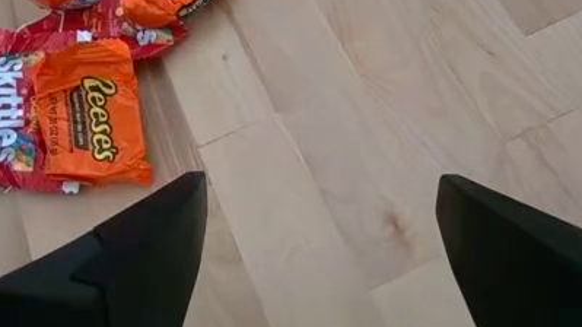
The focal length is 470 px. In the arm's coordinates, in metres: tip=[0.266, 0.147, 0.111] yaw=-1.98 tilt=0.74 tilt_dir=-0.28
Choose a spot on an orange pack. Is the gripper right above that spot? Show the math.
Orange pack: pixel (85, 102)
Spot straight below the gripper: (335, 239)
Gap right in the image ≈ -0.120 m
Gap up in the image ≈ 0.063 m
Image right, in the arm's axes = (cos(yaw), sin(yaw)) = (cos(-1.98), sin(-1.98)) = (-0.398, -0.917)
Image up, in the arm's axes = (-sin(yaw), cos(yaw)) = (0.917, -0.398)
Move = gap right × image right + gap up × image up = -0.120 × (-0.398, -0.917) + 0.063 × (0.917, -0.398) = (0.106, 0.085) m
Target = tip + move = (0.266, 0.147) + (0.106, 0.085) = (0.372, 0.232) m
Distance to move = √(0.106² + 0.085²) = 0.136 m
Lined up (within 0.02 m)? 0.136 ≥ 0.02, so no
